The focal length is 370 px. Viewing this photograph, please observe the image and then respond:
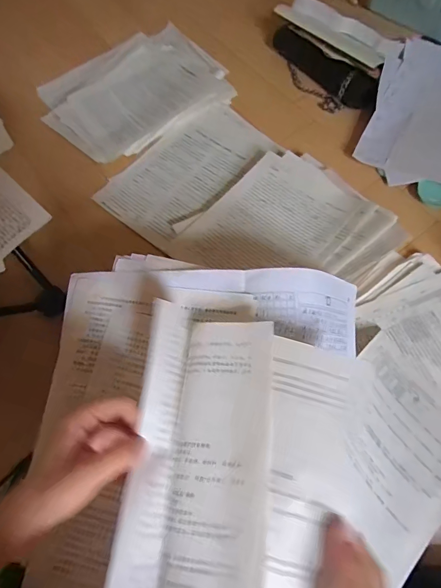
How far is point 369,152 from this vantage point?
0.669 metres

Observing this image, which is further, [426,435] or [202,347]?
[426,435]

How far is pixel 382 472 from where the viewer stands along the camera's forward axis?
433 mm

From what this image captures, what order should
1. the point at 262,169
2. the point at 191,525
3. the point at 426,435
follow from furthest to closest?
the point at 262,169 → the point at 426,435 → the point at 191,525

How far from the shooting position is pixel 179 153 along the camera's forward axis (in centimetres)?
70.3

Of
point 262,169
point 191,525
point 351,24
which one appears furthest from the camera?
point 351,24

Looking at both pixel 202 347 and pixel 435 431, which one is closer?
pixel 202 347

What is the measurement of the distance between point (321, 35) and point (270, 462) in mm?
775

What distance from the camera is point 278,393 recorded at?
32.6 centimetres

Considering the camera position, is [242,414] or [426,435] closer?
[242,414]

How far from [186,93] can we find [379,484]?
74.1cm

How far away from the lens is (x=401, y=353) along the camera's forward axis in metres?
0.528

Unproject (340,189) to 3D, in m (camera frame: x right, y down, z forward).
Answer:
(0.204, -0.178, 0.636)

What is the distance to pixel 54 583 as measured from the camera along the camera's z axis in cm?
33.0

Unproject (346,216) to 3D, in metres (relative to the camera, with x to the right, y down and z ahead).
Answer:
(0.208, -0.128, 0.619)

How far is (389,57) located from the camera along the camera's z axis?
715mm

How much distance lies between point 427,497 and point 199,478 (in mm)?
290

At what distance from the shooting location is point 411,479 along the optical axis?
1.428ft

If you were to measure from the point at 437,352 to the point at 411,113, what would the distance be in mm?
449

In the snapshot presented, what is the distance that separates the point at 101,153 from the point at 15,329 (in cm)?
35.8

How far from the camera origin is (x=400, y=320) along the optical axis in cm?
55.6

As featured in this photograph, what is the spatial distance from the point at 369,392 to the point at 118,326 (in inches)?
12.71

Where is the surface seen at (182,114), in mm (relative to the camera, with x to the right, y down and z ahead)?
(-74, -351, 732)
